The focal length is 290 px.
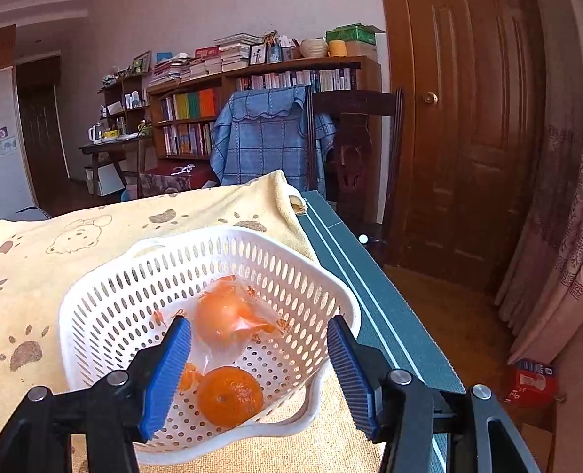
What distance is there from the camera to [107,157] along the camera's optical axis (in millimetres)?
2629

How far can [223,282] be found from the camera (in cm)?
21.1

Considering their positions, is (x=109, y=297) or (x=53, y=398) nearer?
(x=53, y=398)

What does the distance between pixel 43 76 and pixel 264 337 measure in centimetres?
569.8

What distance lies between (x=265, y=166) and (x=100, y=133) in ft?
6.098

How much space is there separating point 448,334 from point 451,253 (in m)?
0.468

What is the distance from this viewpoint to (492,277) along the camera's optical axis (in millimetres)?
1253

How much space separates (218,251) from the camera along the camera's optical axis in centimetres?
23.8

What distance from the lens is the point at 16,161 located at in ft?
7.141

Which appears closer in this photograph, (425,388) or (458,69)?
(425,388)

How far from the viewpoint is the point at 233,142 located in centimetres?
134.9

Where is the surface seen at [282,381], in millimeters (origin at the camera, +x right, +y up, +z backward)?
(-4, -100, -184)

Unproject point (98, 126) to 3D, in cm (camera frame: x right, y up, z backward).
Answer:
(-171.6, 103.7, -206.1)

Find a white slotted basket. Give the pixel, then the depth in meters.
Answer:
(213, 270), 0.241 meters

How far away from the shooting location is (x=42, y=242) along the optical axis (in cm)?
34.2

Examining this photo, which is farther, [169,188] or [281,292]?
[169,188]

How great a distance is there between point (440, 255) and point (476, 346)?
550 millimetres

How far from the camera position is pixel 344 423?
0.156 meters
